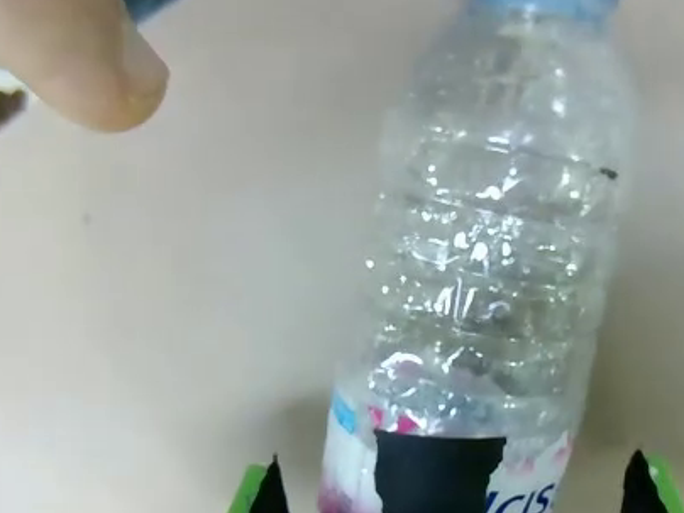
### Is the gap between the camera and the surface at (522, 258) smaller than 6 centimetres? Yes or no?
No

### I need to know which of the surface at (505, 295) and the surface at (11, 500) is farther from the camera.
The surface at (11, 500)

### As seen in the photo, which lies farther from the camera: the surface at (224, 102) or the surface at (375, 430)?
The surface at (224, 102)

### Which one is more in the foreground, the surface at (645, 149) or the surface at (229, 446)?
The surface at (645, 149)

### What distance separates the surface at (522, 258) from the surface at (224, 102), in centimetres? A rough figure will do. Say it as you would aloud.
Ten centimetres

